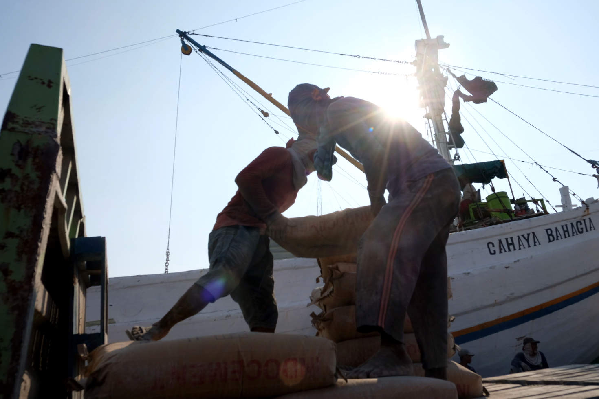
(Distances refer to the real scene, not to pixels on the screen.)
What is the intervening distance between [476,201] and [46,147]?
1077 cm

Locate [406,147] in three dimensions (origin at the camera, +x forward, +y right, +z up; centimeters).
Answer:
(213, 47, 23)

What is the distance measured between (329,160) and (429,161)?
0.55 metres

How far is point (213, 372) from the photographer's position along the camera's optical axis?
1.38 m

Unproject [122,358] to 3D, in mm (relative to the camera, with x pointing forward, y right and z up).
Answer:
(1311, -475, -429)

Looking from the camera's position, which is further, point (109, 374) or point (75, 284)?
point (75, 284)

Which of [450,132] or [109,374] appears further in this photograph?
[450,132]

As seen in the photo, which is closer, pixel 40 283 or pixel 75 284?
pixel 40 283

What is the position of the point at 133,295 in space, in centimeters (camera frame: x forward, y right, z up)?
(678, -231, -134)

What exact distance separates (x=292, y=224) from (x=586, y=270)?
25.5ft

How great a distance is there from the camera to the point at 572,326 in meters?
8.20

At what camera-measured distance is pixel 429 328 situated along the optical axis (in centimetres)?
210

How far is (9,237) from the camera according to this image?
107 centimetres

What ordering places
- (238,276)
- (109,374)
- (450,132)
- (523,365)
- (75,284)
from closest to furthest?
(109,374) < (75,284) < (238,276) < (523,365) < (450,132)

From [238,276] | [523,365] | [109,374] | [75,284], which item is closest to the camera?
[109,374]

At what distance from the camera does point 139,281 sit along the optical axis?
6.80 meters

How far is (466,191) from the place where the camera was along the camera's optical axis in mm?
11422

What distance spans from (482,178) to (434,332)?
34.0ft

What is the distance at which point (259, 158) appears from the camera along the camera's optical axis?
2832 mm

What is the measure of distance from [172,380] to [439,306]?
125cm

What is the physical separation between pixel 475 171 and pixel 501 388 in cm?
971

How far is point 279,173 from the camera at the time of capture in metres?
2.87

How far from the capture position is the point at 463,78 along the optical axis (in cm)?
1347
